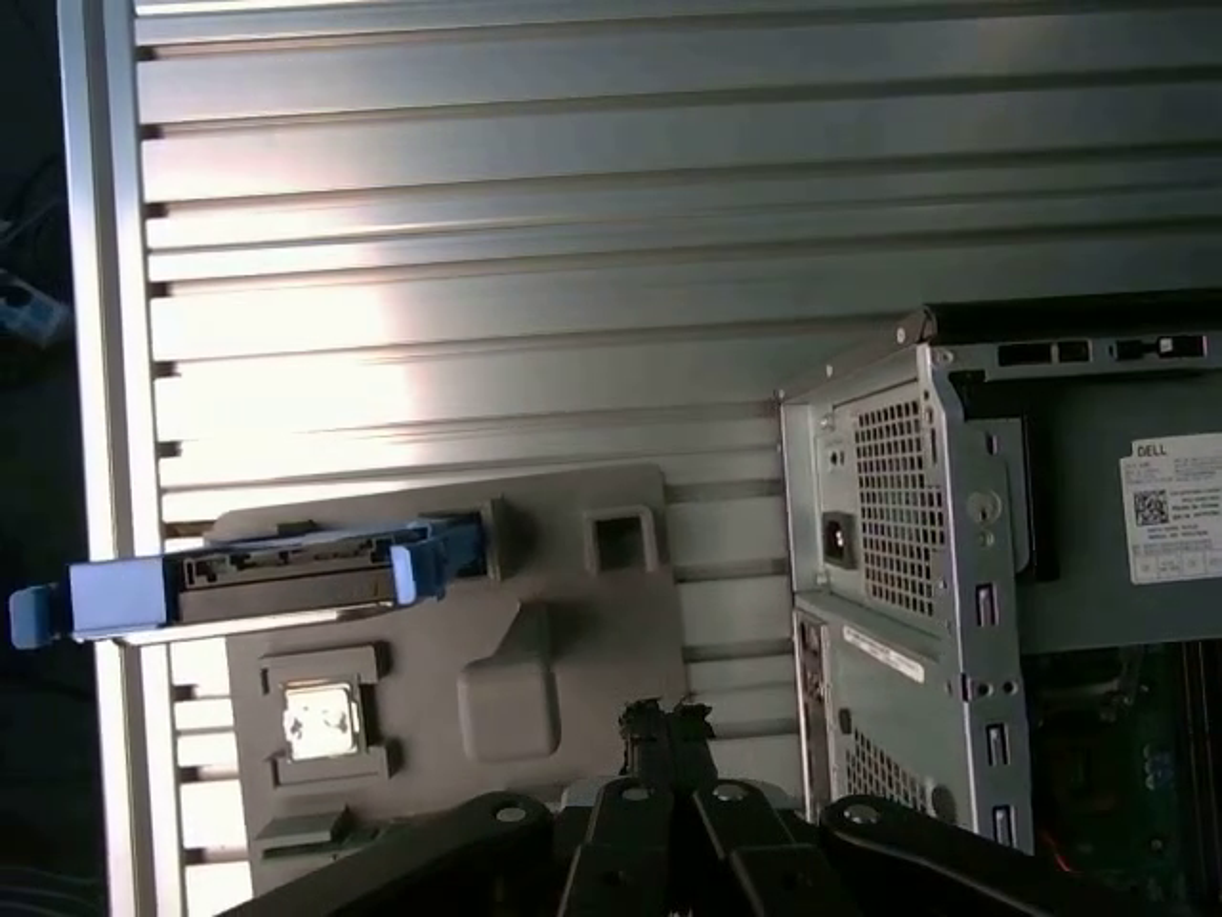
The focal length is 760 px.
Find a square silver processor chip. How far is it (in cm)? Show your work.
Pixel: (319, 707)
Opposite edges: (283, 721), (359, 721)
Span in pixels = 359 − 283 = 76 px
Real span ≈ 3.5 cm
Distance = focal length × real span / span in pixels = 760 × 3.5 / 76 = 35.0 cm
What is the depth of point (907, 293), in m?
0.379
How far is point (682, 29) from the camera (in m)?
0.379
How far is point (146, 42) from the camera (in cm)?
37.2
